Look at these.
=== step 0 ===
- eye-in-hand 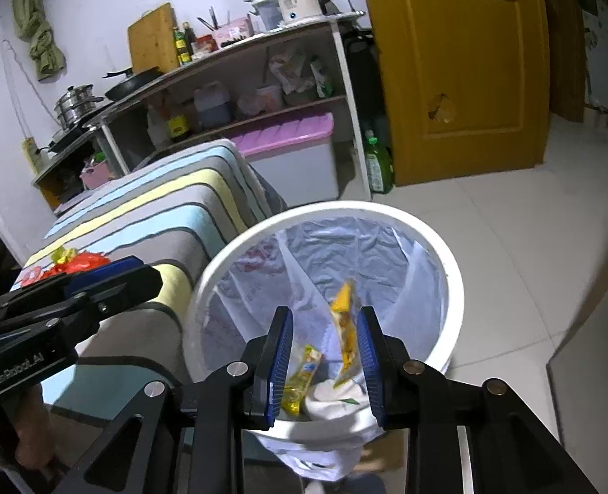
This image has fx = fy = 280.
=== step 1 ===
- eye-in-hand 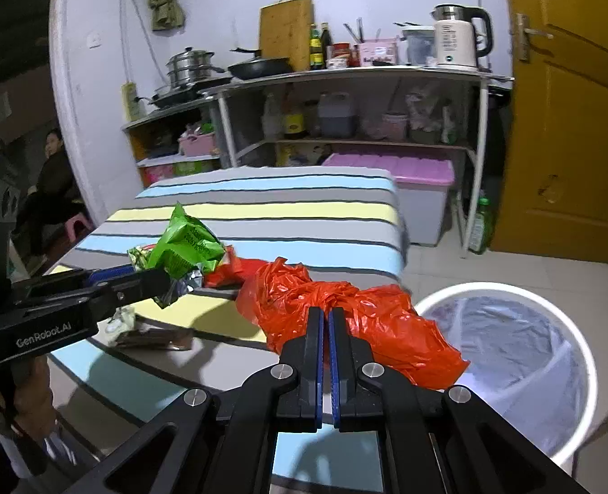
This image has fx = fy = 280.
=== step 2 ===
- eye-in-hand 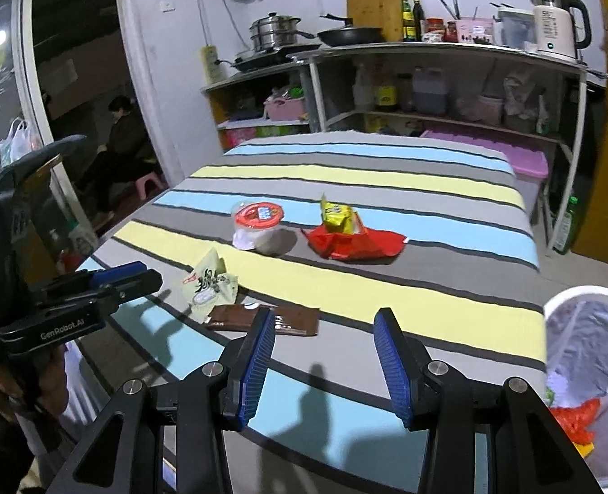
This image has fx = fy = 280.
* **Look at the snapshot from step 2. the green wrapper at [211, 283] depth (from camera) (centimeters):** 25.5
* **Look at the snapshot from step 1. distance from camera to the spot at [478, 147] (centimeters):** 75.0
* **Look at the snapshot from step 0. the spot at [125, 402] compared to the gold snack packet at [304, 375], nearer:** spot at [125, 402]
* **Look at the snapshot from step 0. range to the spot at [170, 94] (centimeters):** 110.7
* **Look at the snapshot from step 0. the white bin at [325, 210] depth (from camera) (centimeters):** 31.3
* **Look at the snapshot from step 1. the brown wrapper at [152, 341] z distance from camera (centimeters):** 23.1
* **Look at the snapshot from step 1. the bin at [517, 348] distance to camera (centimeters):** 27.8
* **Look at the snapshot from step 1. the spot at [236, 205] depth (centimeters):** 46.1
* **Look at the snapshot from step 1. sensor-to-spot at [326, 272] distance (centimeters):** 29.0
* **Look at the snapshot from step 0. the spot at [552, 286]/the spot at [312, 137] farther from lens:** spot at [312, 137]
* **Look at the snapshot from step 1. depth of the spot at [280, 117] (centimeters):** 126.8
